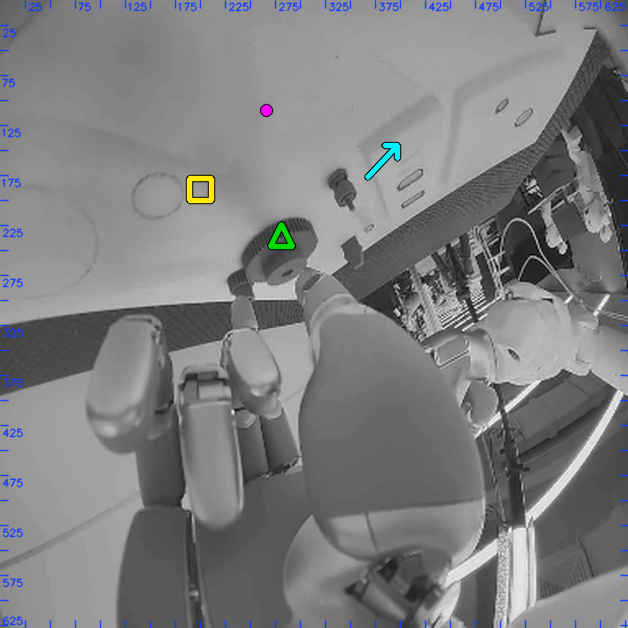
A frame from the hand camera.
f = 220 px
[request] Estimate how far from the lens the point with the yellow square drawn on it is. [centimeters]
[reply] I'd say 8.8 cm.
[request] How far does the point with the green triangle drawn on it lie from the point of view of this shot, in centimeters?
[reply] Close to 14.4 cm.
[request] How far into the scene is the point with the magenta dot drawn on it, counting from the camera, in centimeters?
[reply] The camera is 7.1 cm from the point with the magenta dot drawn on it.
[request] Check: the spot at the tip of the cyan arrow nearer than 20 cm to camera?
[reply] yep
